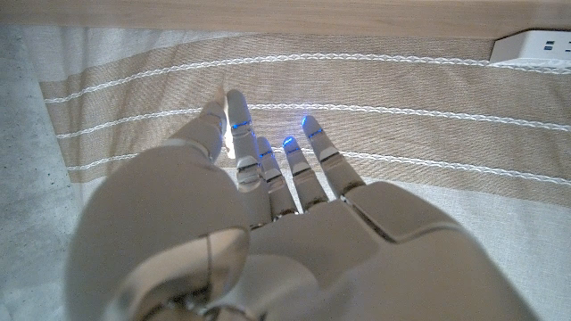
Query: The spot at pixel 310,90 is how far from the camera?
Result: 19.3 inches.
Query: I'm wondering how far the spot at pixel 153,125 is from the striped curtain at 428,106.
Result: 28.8 inches.
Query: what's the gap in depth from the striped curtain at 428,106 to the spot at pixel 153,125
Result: 5.9 inches.
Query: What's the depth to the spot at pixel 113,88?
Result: 23.0 inches.
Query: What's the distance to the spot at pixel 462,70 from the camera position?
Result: 16.7 inches.
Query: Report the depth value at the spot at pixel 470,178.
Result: 18.3 inches.
